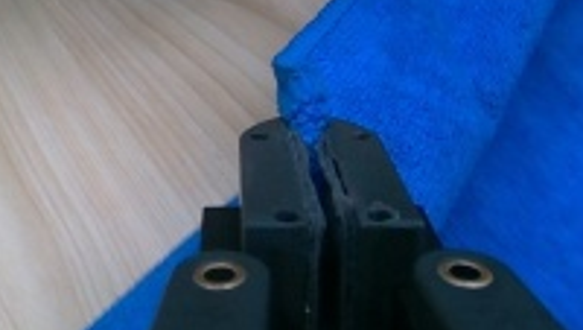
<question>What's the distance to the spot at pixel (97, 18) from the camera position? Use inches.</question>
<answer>9.7</answer>
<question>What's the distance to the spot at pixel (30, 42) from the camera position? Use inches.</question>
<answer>9.2</answer>
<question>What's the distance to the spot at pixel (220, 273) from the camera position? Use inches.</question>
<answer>2.9</answer>
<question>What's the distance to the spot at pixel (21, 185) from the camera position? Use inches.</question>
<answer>7.9</answer>
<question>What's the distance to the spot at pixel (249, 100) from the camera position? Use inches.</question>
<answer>9.3</answer>
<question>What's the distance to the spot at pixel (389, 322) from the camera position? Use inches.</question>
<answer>3.2</answer>
